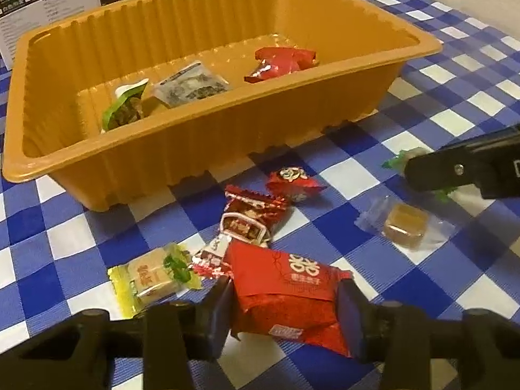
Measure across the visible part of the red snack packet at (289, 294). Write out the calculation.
Actual span ~ 3.3 cm
Endpoints: (281, 337), (297, 255)
Span in the image = sqrt((297 - 281)**2 + (337 - 255)**2) = 84 px
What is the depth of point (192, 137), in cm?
20.7
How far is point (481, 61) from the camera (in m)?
0.367
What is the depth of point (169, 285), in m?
0.181
